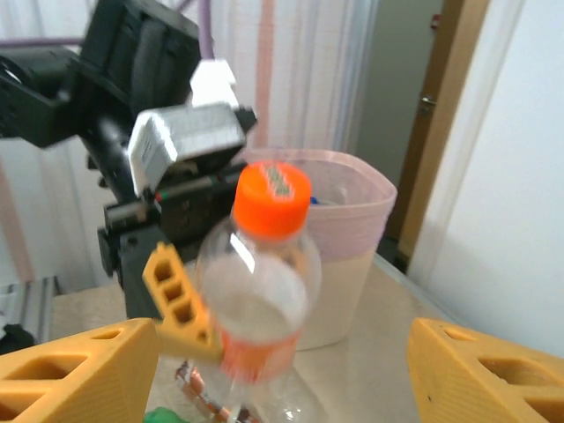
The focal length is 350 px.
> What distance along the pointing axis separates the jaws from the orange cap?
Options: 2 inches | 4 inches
2 inches
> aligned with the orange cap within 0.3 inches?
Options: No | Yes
No
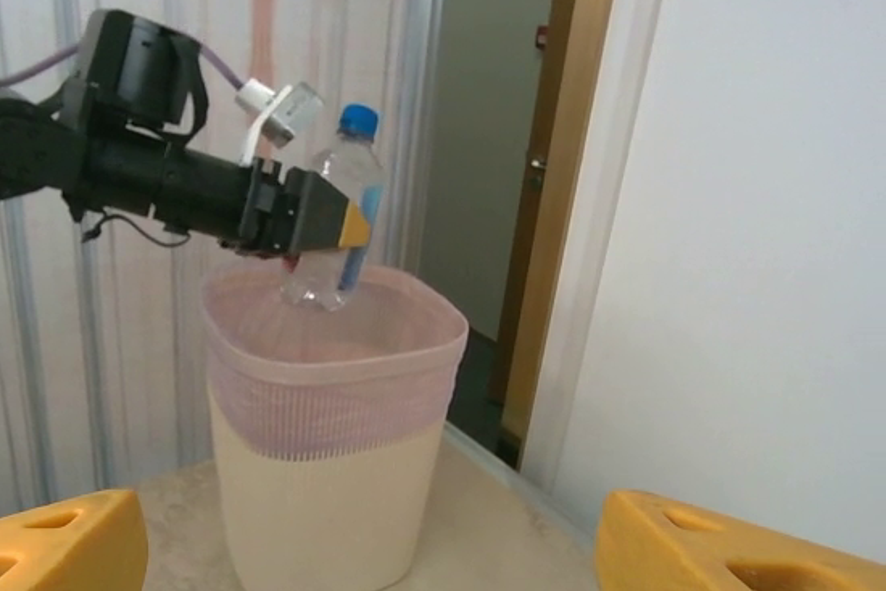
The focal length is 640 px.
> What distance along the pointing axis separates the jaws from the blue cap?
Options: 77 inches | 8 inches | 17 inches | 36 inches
17 inches
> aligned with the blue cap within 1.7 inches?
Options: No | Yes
Yes
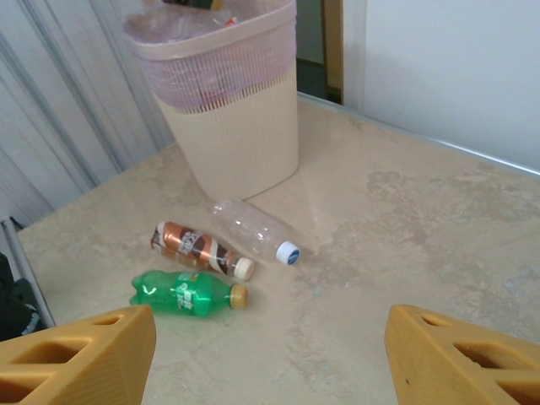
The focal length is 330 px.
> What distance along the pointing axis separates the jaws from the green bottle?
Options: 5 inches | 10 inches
10 inches
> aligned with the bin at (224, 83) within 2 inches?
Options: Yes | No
No
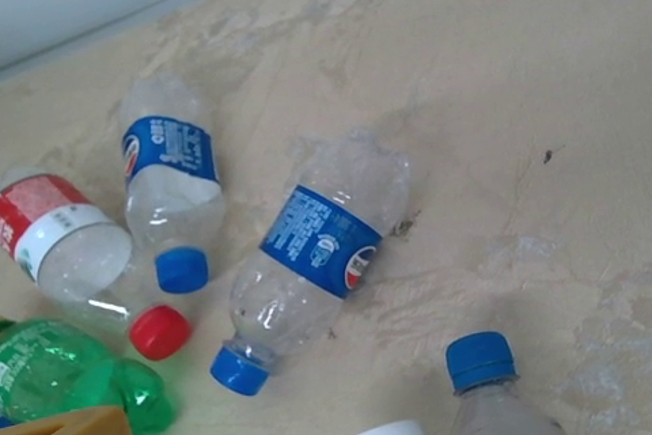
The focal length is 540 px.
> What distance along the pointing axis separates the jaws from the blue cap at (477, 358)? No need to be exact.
5 inches.
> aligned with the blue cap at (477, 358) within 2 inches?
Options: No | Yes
No
